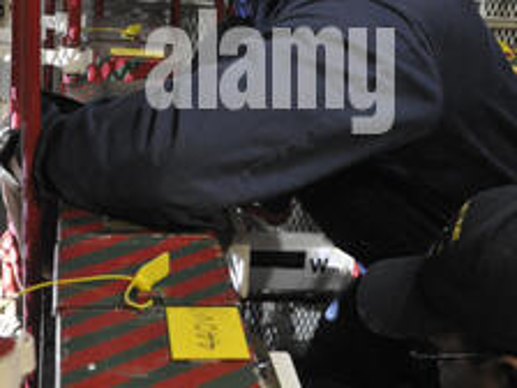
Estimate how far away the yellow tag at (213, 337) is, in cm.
110.3
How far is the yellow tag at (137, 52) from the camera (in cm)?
262.5
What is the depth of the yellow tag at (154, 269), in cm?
119.6
